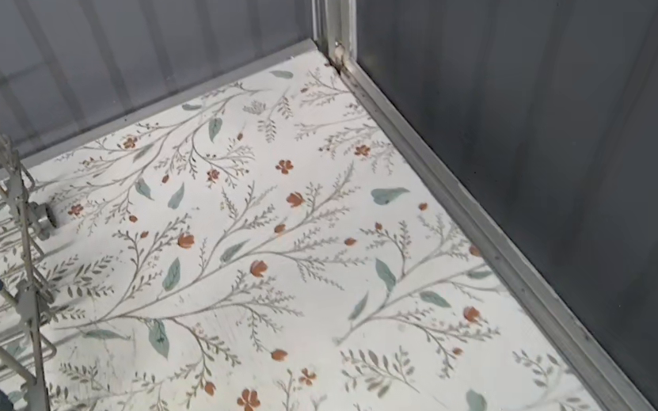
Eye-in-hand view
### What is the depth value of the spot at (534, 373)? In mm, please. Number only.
396

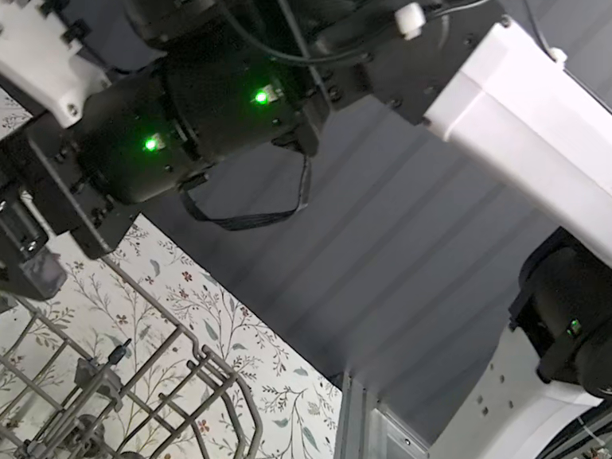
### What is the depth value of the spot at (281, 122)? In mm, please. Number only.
236

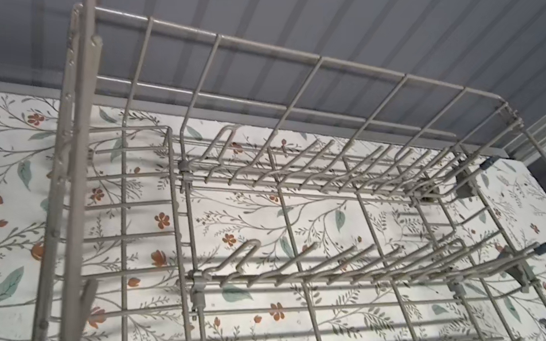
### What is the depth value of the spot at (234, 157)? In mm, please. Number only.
485

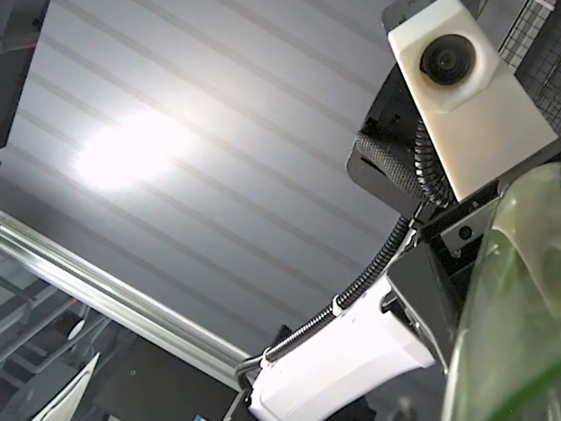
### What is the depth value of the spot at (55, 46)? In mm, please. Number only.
847

